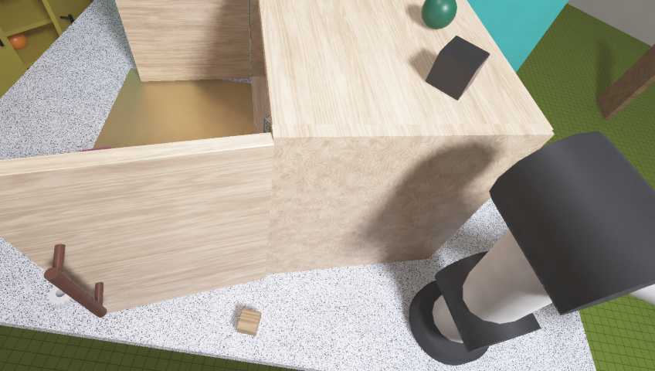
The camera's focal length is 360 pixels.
Along the camera's viewing axis, the spot at (382, 312) is 55 centimeters out.
The camera is separated from the block seen at (249, 321) by 48 centimeters.
The camera depth at the cube seen at (456, 67) is 34 centimeters.
The spot at (563, 122) is at a depth of 193 centimeters.
Of the spot at (42, 69) and the spot at (378, 222), the more distant from the viewpoint is the spot at (42, 69).
Measured from the camera, the spot at (266, 97) is 75 centimeters away.
